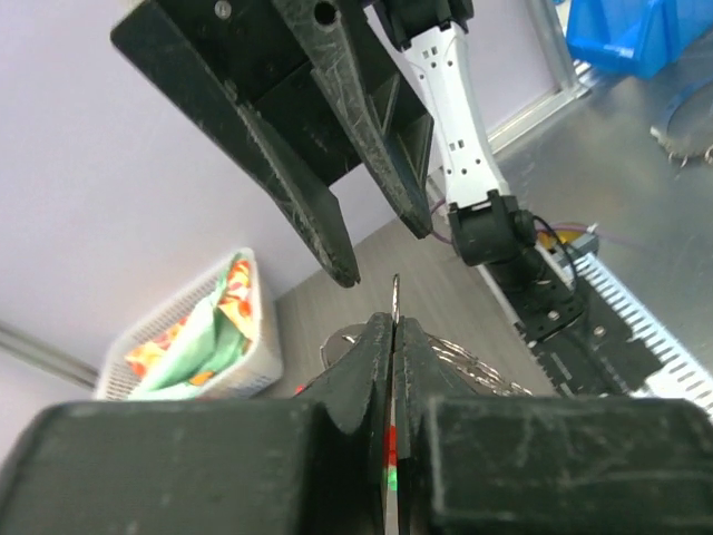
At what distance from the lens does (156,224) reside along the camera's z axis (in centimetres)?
80.9

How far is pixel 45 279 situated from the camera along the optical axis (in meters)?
0.83

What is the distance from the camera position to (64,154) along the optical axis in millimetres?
718

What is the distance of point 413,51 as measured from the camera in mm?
516

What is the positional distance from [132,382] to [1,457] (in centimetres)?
19.9

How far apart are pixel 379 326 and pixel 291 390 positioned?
0.63 meters

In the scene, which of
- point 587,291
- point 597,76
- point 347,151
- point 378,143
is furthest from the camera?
point 597,76

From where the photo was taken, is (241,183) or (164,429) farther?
(241,183)

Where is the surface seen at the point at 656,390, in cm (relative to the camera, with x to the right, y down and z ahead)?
(29.0, 11.9, 43.6)

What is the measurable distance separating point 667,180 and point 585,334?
0.23 m

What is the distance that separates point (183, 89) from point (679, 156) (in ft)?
2.02

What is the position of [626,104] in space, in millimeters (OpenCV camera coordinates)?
(403, -244, 681)

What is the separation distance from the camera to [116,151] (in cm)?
72.8

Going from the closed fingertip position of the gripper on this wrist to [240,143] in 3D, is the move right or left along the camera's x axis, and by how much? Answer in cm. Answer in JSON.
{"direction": "left", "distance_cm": 5.3}

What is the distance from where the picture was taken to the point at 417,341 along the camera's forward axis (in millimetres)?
118

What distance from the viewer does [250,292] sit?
2.479ft

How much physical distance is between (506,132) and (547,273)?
32.4 cm

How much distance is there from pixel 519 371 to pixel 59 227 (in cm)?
71.2

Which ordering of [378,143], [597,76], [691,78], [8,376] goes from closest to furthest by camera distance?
[378,143]
[691,78]
[597,76]
[8,376]

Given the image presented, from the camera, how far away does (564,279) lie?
0.56 m

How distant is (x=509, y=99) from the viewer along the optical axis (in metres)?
0.79

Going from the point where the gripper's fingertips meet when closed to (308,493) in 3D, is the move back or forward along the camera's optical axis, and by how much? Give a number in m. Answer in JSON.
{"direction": "back", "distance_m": 0.111}

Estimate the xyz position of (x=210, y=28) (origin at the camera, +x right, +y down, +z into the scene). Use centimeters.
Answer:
(-5.2, -8.6, 17.9)

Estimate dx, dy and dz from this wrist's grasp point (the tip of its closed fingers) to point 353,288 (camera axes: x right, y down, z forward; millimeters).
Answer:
(-13, 15, 647)

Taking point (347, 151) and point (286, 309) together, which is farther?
point (286, 309)

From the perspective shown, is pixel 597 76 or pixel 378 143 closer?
pixel 378 143

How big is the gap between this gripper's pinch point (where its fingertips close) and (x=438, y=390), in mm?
63
